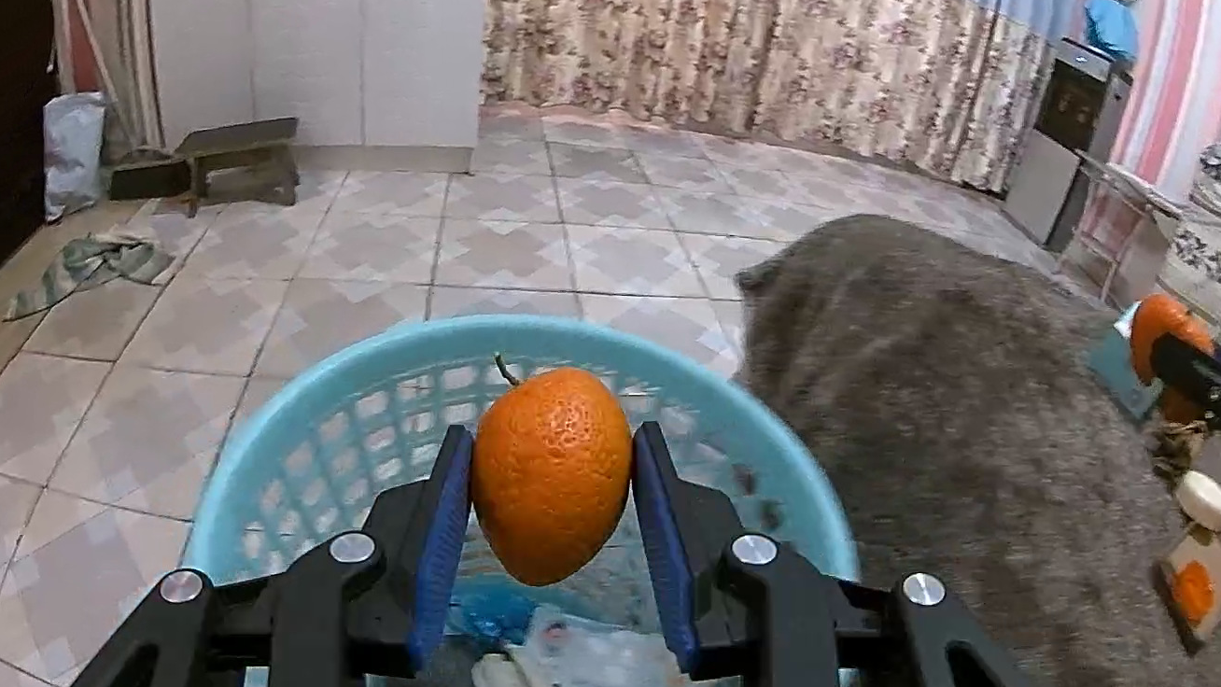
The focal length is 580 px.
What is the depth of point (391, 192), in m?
1.510
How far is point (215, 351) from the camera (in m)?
0.939
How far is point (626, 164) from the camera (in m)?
1.869
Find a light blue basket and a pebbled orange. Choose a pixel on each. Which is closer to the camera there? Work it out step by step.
Light blue basket: pixel (361, 424), depth: about 26.5 cm
Pebbled orange: pixel (553, 454), depth: about 10.7 cm
Depths: 10.7 < 26.5
Answer: pebbled orange
